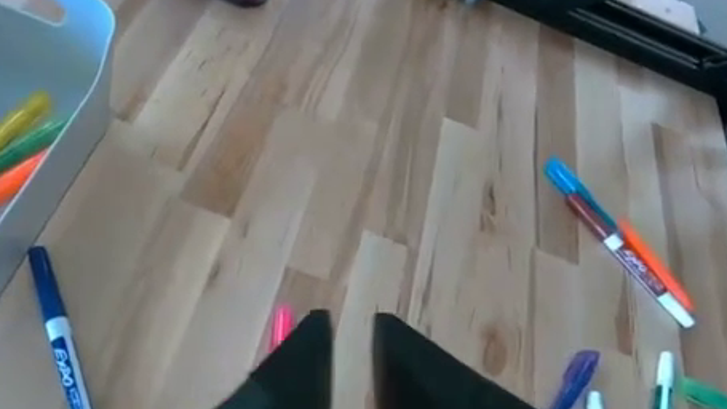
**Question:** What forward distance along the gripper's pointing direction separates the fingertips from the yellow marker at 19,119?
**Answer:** About 24.0 cm.

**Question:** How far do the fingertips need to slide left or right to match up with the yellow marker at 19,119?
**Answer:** Left by 19.9 cm.

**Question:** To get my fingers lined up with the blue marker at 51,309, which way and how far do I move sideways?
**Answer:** Left by 15.3 cm.

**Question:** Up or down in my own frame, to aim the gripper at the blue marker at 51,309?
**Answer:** Down.

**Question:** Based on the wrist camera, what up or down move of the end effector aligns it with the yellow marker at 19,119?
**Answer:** Up by 2.2 cm.

